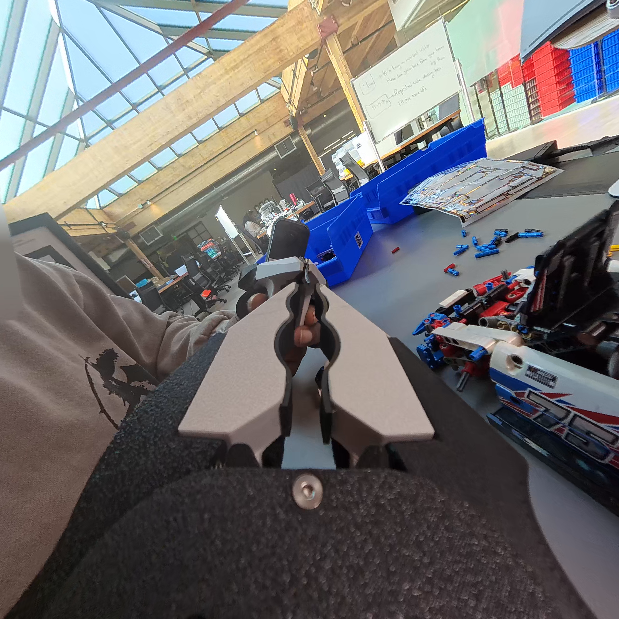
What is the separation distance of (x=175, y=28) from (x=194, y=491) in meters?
7.20

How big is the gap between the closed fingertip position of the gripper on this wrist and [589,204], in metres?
0.35

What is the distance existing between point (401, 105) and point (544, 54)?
9.165ft

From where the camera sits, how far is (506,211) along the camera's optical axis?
37.7 centimetres

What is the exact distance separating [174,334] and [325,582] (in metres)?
0.41

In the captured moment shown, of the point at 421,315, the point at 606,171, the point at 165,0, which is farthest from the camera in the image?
the point at 165,0

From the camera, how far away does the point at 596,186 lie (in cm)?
30.7

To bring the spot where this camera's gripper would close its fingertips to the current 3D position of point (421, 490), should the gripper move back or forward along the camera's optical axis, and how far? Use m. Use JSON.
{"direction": "back", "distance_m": 0.103}

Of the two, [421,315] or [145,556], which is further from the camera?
[421,315]

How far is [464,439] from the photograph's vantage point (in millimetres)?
62

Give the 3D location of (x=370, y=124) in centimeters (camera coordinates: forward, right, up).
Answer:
(264.8, 62.0, 188.2)

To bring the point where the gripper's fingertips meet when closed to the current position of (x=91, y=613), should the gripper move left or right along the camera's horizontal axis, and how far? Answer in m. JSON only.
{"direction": "left", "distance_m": 0.031}

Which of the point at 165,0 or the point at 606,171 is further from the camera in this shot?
the point at 165,0

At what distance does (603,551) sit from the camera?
0.10m

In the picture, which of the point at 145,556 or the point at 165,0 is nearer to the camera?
the point at 145,556

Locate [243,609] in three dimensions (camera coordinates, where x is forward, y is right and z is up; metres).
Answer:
(0.037, -0.009, -0.043)

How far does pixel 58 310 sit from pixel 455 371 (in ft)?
1.38

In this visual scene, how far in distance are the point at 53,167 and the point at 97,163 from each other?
145.2 cm

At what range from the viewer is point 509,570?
4.1cm

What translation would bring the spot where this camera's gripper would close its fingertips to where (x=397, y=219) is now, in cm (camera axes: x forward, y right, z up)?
(48.1, 21.6, 20.6)

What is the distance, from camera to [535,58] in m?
3.57

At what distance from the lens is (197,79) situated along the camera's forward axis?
13.867 ft

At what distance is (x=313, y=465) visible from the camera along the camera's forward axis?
0.20 metres

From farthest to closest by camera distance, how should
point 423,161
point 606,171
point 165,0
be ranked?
point 165,0
point 423,161
point 606,171

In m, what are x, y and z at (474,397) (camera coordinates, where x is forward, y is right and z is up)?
(0.175, 0.111, -0.060)

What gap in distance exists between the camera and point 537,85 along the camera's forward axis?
12.117 feet

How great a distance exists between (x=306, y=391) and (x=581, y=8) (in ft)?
1.47
